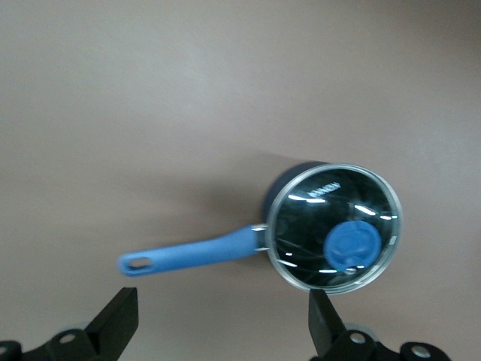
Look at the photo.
the smooth blue knob @ (x=351, y=244) distance along gripper axis:
15.9 centimetres.
the smooth blue knob @ (x=351, y=244) offset from gripper (L/R):
13.1 centimetres right.
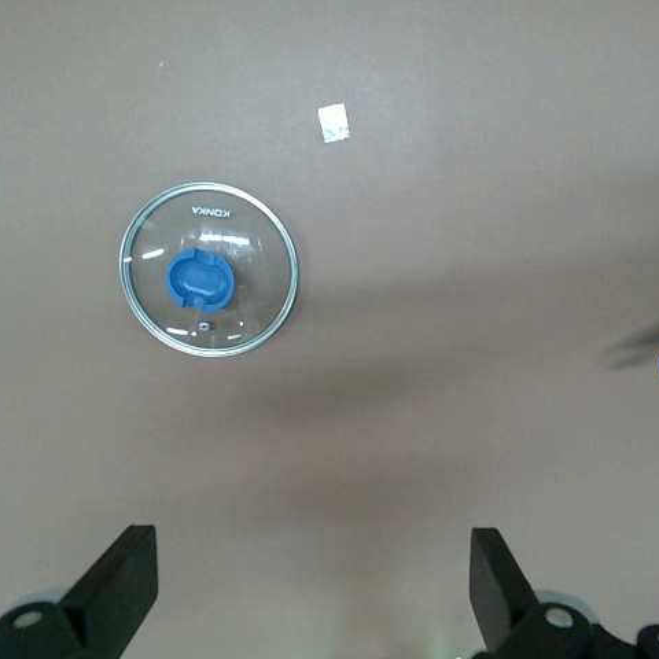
the small white tag @ (x=335, y=124) distance along gripper axis:
35.4 centimetres.
the lid @ (x=209, y=271) offset from gripper (L/R):
11.9 centimetres left.
